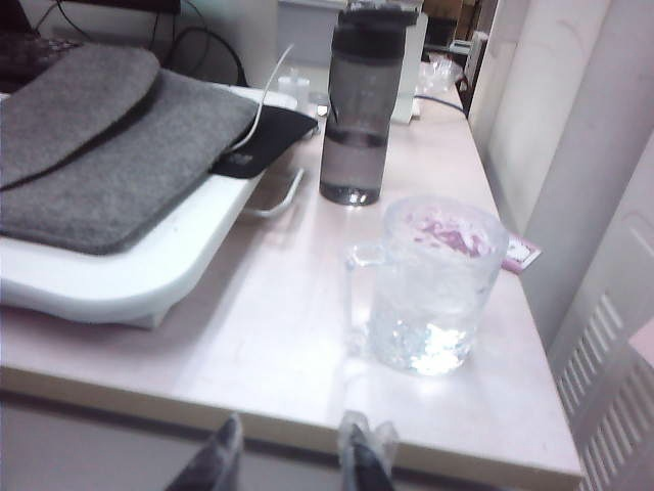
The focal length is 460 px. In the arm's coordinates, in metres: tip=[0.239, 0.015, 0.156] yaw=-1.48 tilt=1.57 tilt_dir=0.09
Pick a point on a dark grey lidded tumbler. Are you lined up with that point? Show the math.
Dark grey lidded tumbler: pixel (358, 107)
Going straight down, the gripper lands: below the image
Error right in the image ~ 0.027 m
Error up in the image ~ 0.410 m
Image right, in the arm's axes = (cos(yaw), sin(yaw)) = (cos(-1.48), sin(-1.48)) = (0.091, -0.996)
Image up, in the arm's axes = (-sin(yaw), cos(yaw)) = (0.996, 0.091)
Move = error right * image right + error up * image up = 0.027 * (0.091, -0.996) + 0.410 * (0.996, 0.091) = (0.411, 0.010) m
Target = tip + move = (0.239, 0.015) + (0.411, 0.010) = (0.650, 0.025) m
Distance to move = sqrt(0.411**2 + 0.010**2) = 0.411 m
Lined up (within 0.02 m)? 0.411 >= 0.02, so no
